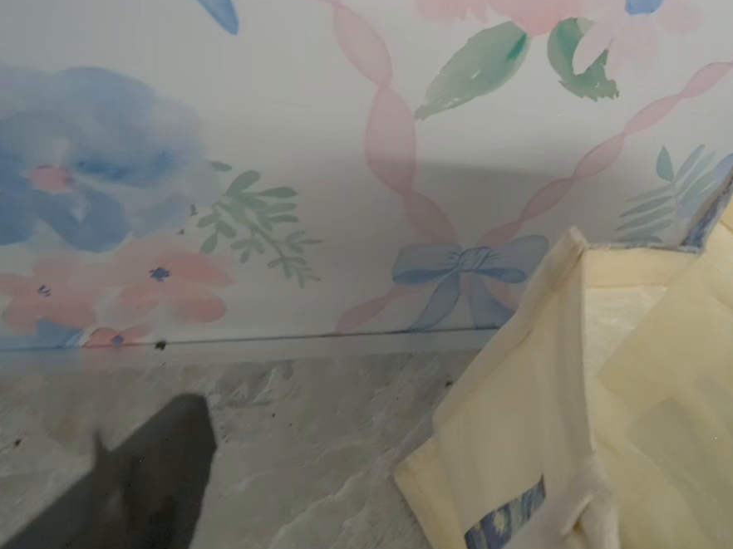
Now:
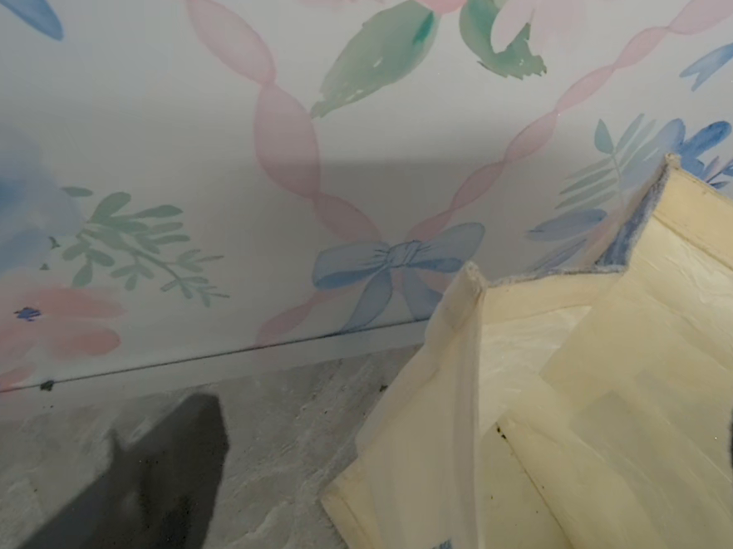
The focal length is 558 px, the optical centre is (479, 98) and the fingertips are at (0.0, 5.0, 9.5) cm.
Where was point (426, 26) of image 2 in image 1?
[520, 45]
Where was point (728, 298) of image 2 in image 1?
out of view
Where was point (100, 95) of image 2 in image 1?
[254, 83]
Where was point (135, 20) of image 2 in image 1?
[293, 22]
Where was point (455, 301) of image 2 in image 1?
[557, 261]
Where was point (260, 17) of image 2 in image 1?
[387, 27]
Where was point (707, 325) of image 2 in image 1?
out of view
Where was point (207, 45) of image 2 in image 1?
[342, 48]
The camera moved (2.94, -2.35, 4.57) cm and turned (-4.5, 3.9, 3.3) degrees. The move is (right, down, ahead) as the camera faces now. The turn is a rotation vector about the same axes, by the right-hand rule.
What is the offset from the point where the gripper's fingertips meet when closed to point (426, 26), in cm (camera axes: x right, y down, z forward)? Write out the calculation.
In image 1: (520, 45)
Lens distortion: small
Corrected for the turn = (520, 45) rotated by (4.5, -3.9, -3.3) degrees = (478, -1)
Shift in x = 478 - 426 = 52 px
Pixels from centre = 478 - 479 = -1 px
Depth = (focal length * move right - pixels from centre * move ahead) / shift = (558 * 2.94 - (-1) * 4.57) / 52 = (1640.52 - (-4.57)) / 52 = 1645.09 / 52 = 31.6 cm
Right of the camera ≈ -3.0 cm
Down from the camera ≈ -3.8 cm
From the fingertips = (right, down, depth) - fingertips = (-3.0, -3.8, 31.6) - (0.0, 5.0, 9.5) = (-3.0, -8.8, 22.1) cm
Between the fingers? no
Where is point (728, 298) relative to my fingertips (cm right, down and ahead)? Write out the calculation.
In image 1: out of view, so can't triangulate
Estimated depth ≈ 29.4 cm
Right of the camera ≈ 13.1 cm
Down from the camera ≈ 9.9 cm
From the fingertips = (right, down, depth) - fingertips = (13.1, 9.9, 29.4) - (0.0, 5.0, 9.5) = (13.1, 4.9, 19.9) cm
Between the fingers? no
